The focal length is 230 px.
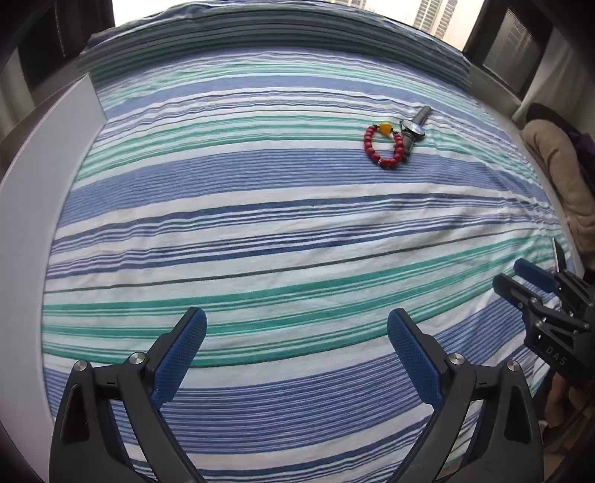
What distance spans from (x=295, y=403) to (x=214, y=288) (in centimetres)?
10.0

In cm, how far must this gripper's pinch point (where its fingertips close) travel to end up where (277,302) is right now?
3.1

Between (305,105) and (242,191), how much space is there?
0.568ft

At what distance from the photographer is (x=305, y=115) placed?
260 millimetres

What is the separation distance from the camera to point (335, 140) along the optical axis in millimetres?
243

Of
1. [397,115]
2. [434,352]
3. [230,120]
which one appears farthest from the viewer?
[397,115]

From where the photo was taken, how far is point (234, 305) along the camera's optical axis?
0.154 meters

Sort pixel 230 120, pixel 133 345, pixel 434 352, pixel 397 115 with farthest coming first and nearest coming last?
pixel 397 115, pixel 230 120, pixel 133 345, pixel 434 352

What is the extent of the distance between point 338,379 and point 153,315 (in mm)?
141

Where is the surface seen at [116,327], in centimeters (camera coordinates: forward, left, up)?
(13.0, 14.0, -6.4)

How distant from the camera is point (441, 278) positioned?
0.593ft

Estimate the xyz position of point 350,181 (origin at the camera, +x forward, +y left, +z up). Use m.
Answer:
(0.216, -0.053, 0.063)

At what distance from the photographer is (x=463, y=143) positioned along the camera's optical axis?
300 millimetres

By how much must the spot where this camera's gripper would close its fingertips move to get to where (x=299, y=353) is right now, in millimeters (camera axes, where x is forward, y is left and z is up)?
(14, -2, -39)

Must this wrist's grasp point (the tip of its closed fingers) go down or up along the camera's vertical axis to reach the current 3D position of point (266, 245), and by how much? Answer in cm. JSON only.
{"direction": "up", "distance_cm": 3.5}

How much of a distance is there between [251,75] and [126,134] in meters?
0.225

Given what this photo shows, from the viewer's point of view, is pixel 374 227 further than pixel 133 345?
Yes

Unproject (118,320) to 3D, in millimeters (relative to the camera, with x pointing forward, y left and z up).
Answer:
(133, 139, -59)

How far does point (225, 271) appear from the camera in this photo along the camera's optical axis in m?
0.164

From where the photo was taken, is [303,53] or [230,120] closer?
[230,120]

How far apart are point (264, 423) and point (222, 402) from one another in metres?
0.032

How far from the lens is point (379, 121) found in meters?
0.278

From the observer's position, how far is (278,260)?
172 mm

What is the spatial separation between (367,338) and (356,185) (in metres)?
0.141

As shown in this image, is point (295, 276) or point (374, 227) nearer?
point (295, 276)

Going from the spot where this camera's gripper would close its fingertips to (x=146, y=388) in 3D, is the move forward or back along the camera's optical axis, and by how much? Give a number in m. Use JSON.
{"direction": "back", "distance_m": 0.076}

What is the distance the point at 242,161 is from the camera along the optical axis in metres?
0.213
